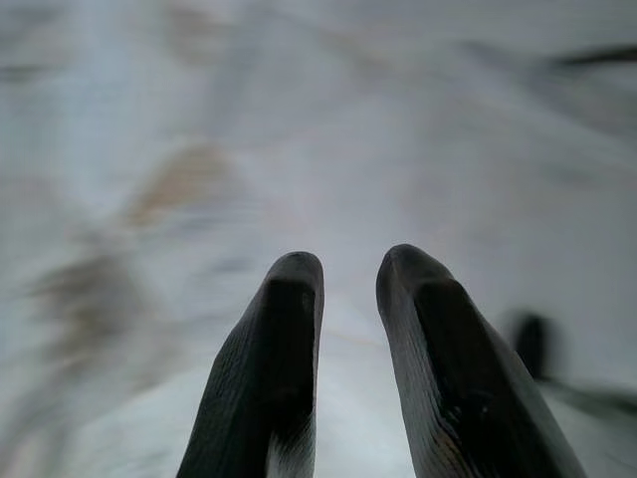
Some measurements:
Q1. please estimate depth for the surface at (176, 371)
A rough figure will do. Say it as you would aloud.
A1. Eight hundred fifty-eight millimetres

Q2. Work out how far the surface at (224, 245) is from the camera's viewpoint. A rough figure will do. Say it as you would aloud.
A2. Eight hundred sixty-two millimetres

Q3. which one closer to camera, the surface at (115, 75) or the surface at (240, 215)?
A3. The surface at (240, 215)

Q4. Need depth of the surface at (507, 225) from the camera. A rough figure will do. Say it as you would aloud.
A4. Eight hundred twenty-six millimetres

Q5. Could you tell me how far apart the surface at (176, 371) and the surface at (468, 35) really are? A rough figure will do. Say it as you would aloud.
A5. Nine hundred forty-six millimetres

